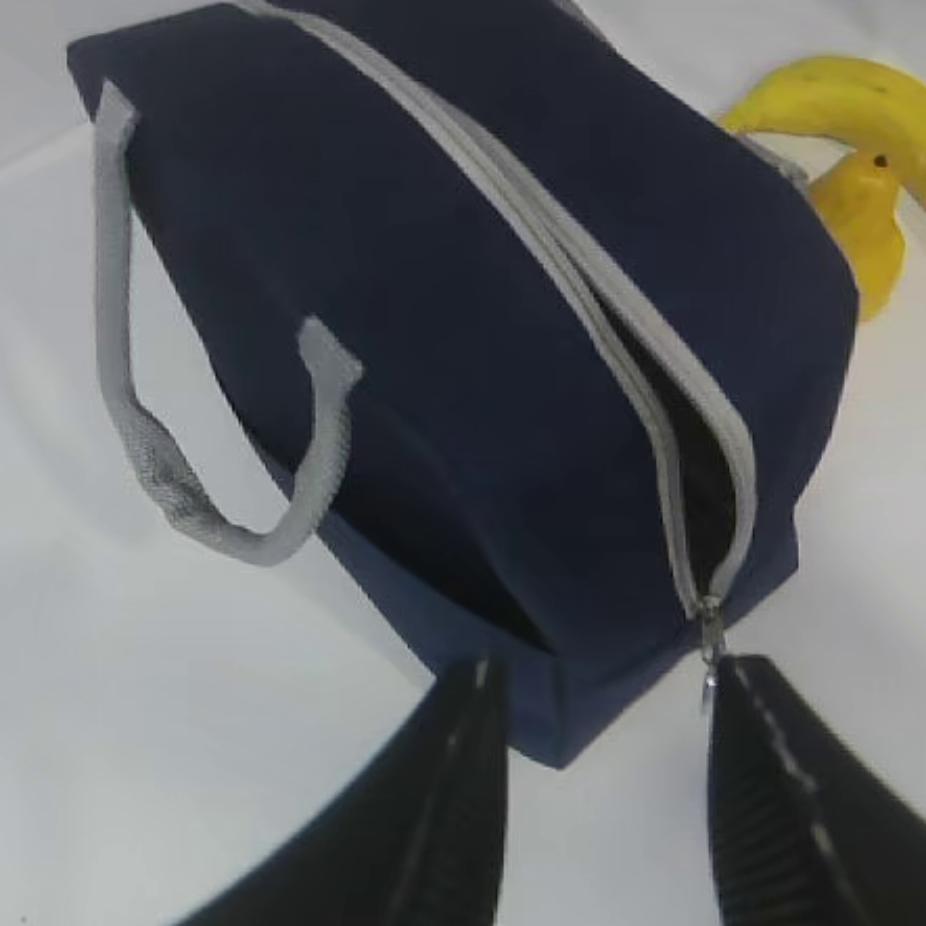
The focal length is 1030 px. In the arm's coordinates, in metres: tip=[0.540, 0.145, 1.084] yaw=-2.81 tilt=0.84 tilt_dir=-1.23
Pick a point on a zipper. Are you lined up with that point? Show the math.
Zipper: pixel (577, 264)
Spot straight below the gripper: (605, 906)
Gap right in the image ≈ -0.008 m
Gap up in the image ≈ 0.125 m
Image right, in the arm's axes = (cos(yaw), sin(yaw)) = (cos(-2.81), sin(-2.81)) = (-0.946, -0.326)
Image up, in the arm's axes = (-sin(yaw), cos(yaw)) = (0.326, -0.946)
Move = gap right × image right + gap up × image up = -0.008 × (-0.946, -0.326) + 0.125 × (0.326, -0.946) = (0.048, -0.116) m
Goal = tip + move = (0.540, 0.145) + (0.048, -0.116) = (0.588, 0.029) m
Distance to move = √(0.048² + (-0.116)²) = 0.126 m
Lined up (within 0.02 m)? 0.126 ≥ 0.02, so no
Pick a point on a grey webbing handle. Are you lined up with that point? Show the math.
Grey webbing handle: pixel (168, 481)
Spot straight below the gripper: (605, 906)
Gap right in the image ≈ -0.141 m
Gap up in the image ≈ 0.117 m
Image right, in the arm's axes = (cos(yaw), sin(yaw)) = (cos(-2.81), sin(-2.81)) = (-0.946, -0.326)
Image up, in the arm's axes = (-sin(yaw), cos(yaw)) = (0.326, -0.946)
Move = gap right × image right + gap up × image up = -0.141 × (-0.946, -0.326) + 0.117 × (0.326, -0.946) = (0.172, -0.065) m
Goal = tip + move = (0.540, 0.145) + (0.172, -0.065) = (0.712, 0.080) m
Distance to move = √(0.172² + (-0.065)²) = 0.184 m
Lined up (within 0.02 m)? 0.184 ≥ 0.02, so no
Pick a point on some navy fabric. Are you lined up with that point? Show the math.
Navy fabric: pixel (494, 519)
Spot straight below the gripper: (605, 906)
Gap right in the image ≈ -0.026 m
Gap up in the image ≈ 0.067 m
Image right, in the arm's axes = (cos(yaw), sin(yaw)) = (cos(-2.81), sin(-2.81)) = (-0.946, -0.326)
Image up, in the arm's axes = (-sin(yaw), cos(yaw)) = (0.326, -0.946)
Move = gap right × image right + gap up × image up = -0.026 × (-0.946, -0.326) + 0.067 × (0.326, -0.946) = (0.046, -0.055) m
Goal = tip + move = (0.540, 0.145) + (0.046, -0.055) = (0.586, 0.090) m
Distance to move = √(0.046² + (-0.055)²) = 0.072 m
Lined up (within 0.02 m)? 0.072 ≥ 0.02, so no
